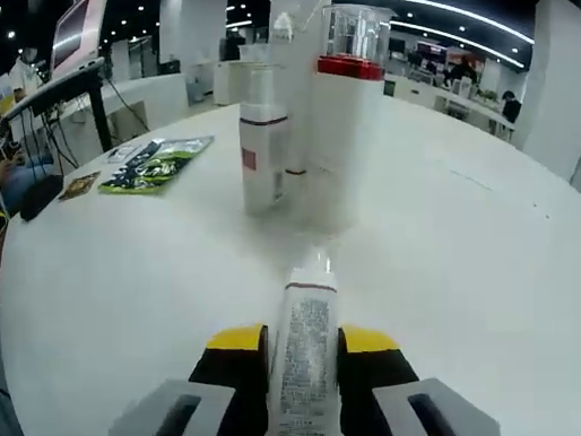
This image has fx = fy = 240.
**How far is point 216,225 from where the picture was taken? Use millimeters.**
about 199 millimeters

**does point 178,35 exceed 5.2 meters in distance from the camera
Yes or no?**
no

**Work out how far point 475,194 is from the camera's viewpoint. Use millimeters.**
about 261 millimeters

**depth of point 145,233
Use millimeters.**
about 187 millimeters

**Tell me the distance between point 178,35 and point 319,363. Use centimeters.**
about 483.8 centimeters

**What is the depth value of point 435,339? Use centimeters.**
about 12.0 centimeters

